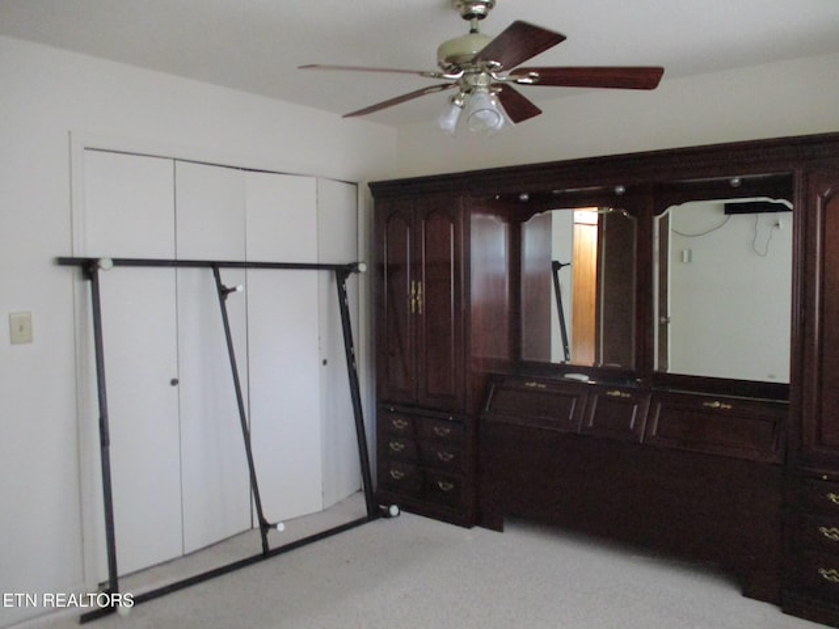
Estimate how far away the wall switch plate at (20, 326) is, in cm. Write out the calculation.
Opposite edges: (20, 312), (20, 345)
True size ≈ 13.6 cm
Size in the image = 345 - 312 = 33 px
Focal length ≈ 640 px
Distance = focal length × true size / size in the image = 640 × 13.6 / 33 = 263.8 cm
